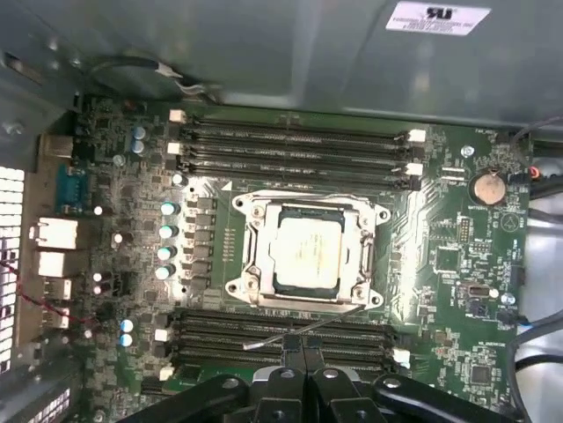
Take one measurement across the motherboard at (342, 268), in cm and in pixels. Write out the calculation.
Actual size ~ 28.4 cm
Edges: (88, 259), (522, 276)
Size in the image = sqrt((522 - 88)**2 + (276 - 259)**2) = 434 px
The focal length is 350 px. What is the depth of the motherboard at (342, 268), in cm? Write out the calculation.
Distance from the camera = focal length * actual size / size in the image = 350 * 28.4 / 434 = 22.9 cm
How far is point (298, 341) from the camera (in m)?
0.149
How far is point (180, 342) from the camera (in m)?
0.224
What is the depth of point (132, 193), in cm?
22.9
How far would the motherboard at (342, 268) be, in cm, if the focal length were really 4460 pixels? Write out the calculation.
Distance from the camera = focal length * actual size / size in the image = 4460 * 28.4 / 434 = 291.9 cm
